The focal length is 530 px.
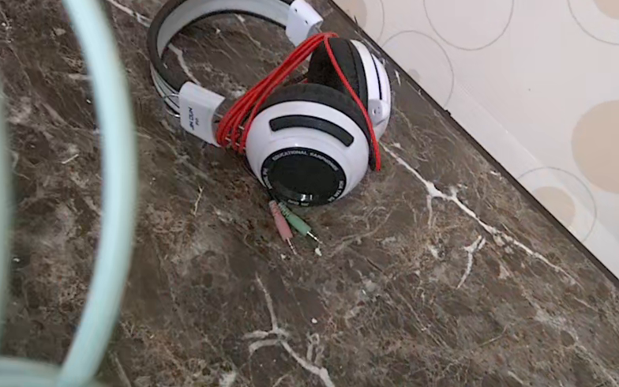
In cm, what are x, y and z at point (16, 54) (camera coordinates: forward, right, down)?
(44.9, -22.3, -10.2)

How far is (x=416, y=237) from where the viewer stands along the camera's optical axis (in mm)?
489

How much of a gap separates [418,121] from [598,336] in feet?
0.916

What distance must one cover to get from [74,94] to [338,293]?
25.6 cm

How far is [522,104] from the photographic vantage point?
1.857 ft

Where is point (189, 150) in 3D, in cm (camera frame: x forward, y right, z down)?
(45.7, -9.4, -3.4)

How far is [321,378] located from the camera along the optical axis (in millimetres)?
396

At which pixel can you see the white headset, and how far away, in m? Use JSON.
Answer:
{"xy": [307, 130], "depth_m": 0.393}

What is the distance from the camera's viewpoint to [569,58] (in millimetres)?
509

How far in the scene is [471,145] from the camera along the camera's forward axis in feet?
1.940

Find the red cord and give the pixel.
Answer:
(279, 77)

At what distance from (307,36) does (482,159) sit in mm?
232

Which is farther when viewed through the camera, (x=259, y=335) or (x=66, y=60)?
(x=66, y=60)

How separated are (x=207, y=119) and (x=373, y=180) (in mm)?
166

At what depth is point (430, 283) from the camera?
1.540 ft

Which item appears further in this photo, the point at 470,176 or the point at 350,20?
the point at 350,20

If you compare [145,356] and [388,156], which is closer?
[145,356]

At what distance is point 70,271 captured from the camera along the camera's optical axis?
380 mm

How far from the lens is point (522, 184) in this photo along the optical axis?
0.605 m
